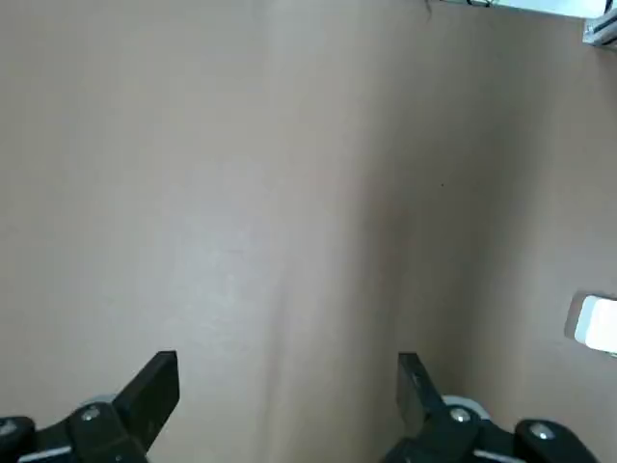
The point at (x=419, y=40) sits 62.1 centimeters from the camera.
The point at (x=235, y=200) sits 63.3 centimeters from the camera.
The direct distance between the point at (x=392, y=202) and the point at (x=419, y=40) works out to 27.4 centimeters.
